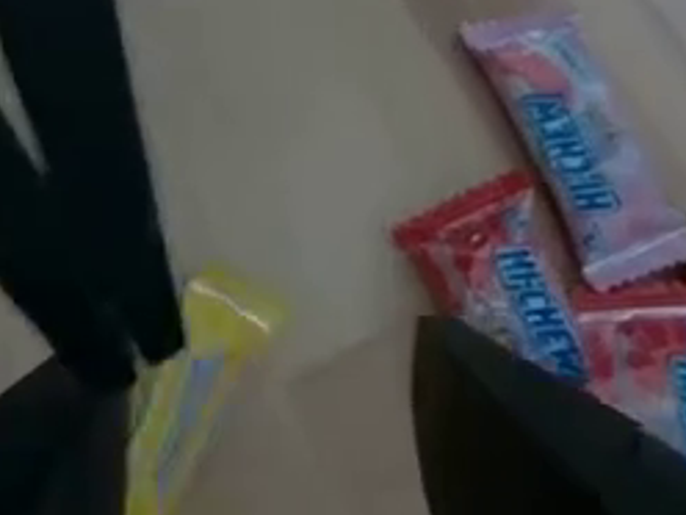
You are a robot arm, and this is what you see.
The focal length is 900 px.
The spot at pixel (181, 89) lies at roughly 188 mm from the camera.
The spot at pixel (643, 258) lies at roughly 193 mm from the camera.
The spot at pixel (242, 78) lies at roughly 192 mm from the camera.
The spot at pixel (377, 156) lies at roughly 195 mm from the camera.
